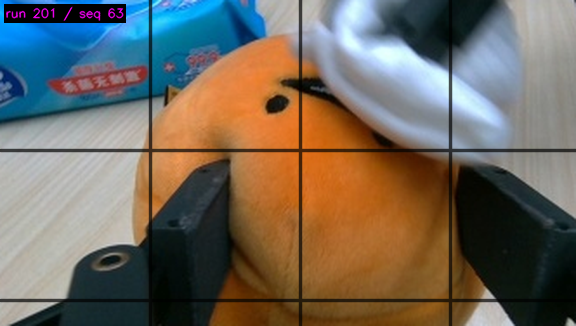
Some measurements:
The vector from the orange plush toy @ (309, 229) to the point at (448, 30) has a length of fifty-two millimetres.
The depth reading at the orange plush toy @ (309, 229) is seventy-five millimetres.
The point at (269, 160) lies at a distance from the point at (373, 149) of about twenty-two millimetres.
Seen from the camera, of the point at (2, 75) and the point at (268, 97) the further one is the point at (2, 75).
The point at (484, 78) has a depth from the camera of seventy-seven millimetres.
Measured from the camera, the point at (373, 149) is eighty millimetres away.
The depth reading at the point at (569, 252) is fifty-eight millimetres.
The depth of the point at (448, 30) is seventy-nine millimetres.
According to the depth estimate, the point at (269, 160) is eighty-one millimetres from the camera.
